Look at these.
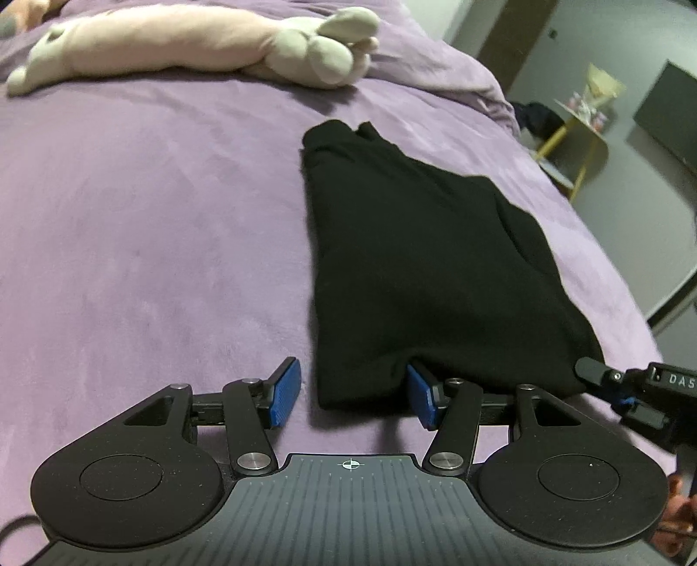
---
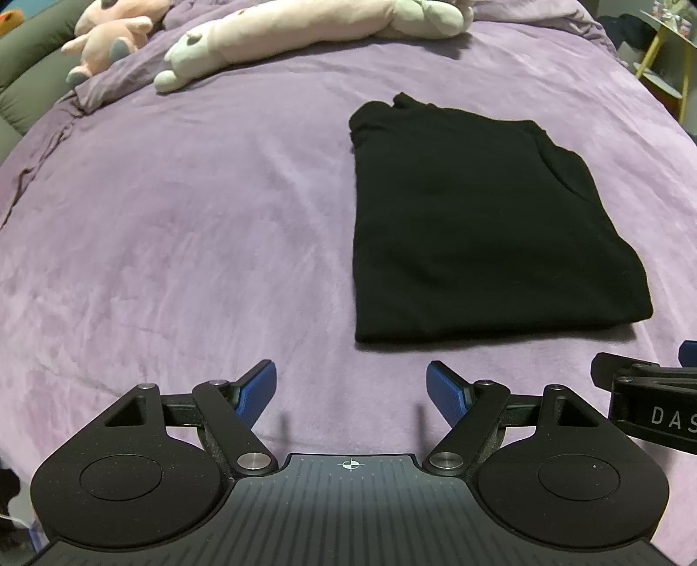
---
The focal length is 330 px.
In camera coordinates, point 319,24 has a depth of 459 millimetres.
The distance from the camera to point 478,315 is 192 millimetres.
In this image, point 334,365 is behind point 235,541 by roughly 165 millimetres.
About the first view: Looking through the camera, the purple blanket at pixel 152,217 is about 198 millimetres away.
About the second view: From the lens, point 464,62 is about 432 millimetres away.
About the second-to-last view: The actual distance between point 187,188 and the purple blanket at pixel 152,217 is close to 43 millimetres.
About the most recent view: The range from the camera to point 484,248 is 206 millimetres.
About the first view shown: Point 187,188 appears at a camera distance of 227 millimetres.
